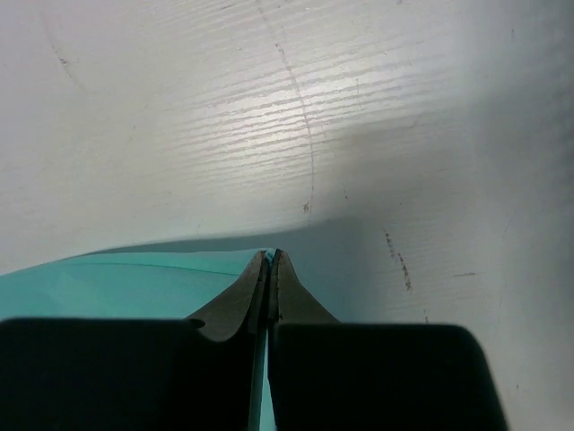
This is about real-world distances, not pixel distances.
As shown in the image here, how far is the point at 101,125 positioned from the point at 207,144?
6.8cm

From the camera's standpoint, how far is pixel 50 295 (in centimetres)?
25.4

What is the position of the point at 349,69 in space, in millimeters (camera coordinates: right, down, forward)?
(32, -78, 181)

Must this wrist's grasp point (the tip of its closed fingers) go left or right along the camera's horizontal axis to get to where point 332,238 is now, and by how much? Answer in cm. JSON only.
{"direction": "right", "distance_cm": 3.2}

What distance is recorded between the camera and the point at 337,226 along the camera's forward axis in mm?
202

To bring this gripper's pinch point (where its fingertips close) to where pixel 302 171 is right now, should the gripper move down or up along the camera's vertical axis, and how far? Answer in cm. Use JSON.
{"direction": "up", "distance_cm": 4.5}

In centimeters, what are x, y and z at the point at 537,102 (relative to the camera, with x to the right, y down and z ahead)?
(12.3, -5.8, 17.0)

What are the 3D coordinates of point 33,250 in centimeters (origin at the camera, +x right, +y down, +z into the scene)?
(-17.5, 2.0, 23.9)

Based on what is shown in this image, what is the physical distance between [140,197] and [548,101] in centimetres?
22.8

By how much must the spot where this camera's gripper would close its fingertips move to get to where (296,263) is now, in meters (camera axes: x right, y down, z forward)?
(0.012, 0.009, 0.061)

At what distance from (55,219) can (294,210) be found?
6.33 inches

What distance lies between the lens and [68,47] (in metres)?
0.20

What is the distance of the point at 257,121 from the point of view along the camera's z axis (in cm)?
19.5

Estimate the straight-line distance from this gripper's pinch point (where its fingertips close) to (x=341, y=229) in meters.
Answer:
0.07

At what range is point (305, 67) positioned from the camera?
18.4cm

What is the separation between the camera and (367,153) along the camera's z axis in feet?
0.62

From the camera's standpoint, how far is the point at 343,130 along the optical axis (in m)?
0.19

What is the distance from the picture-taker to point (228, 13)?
184mm

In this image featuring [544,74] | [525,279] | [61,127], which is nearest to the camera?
[544,74]

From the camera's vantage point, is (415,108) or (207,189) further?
(207,189)

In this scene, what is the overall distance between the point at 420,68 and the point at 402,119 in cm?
2.6

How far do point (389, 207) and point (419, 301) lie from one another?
0.06 metres

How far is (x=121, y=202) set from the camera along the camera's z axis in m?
0.22

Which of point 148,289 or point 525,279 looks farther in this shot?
point 148,289

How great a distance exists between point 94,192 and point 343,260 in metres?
0.16

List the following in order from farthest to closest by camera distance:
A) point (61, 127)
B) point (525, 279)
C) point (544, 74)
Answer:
point (61, 127), point (525, 279), point (544, 74)
